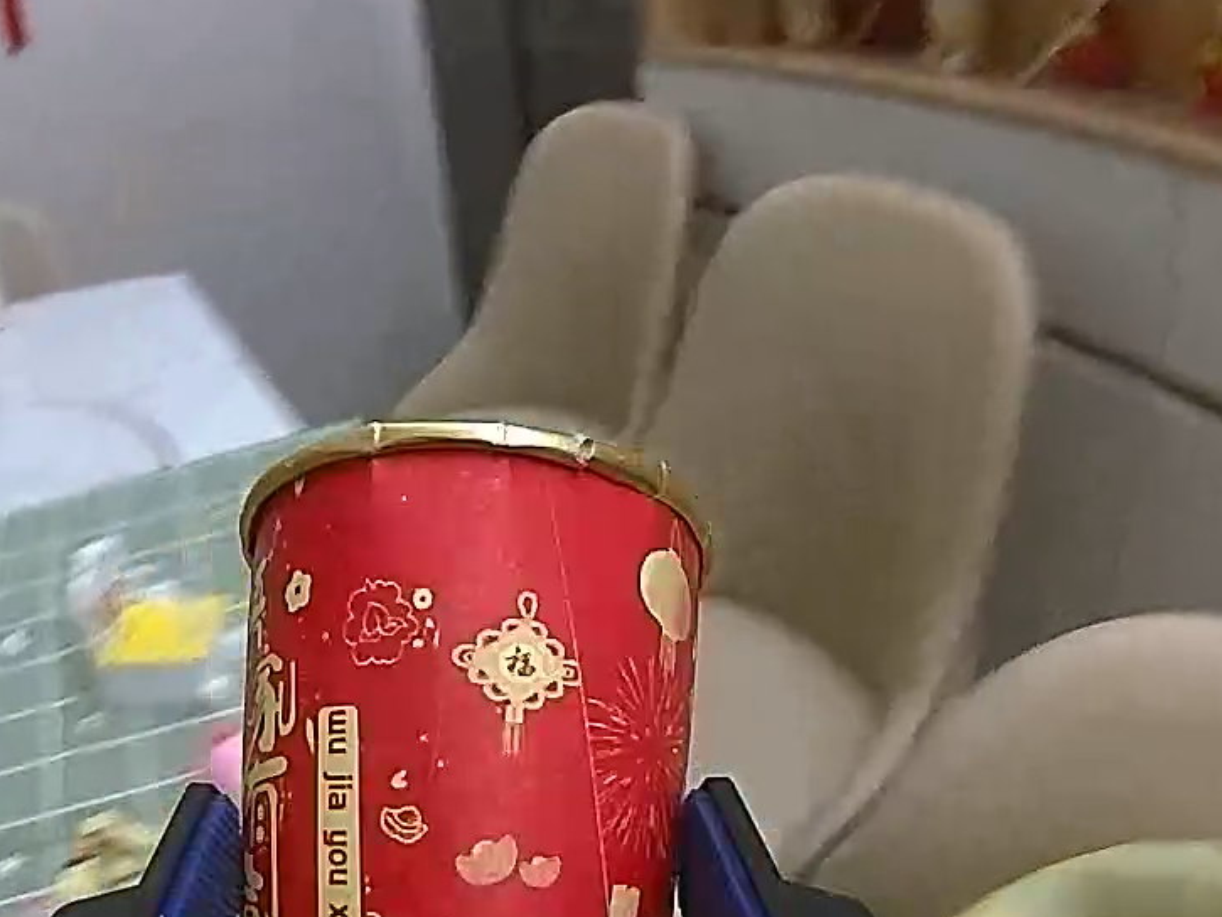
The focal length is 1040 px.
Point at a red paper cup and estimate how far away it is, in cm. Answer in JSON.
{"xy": [469, 605], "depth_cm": 10.7}
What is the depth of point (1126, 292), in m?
0.748
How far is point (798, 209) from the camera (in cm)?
92.7
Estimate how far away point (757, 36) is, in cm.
125.6
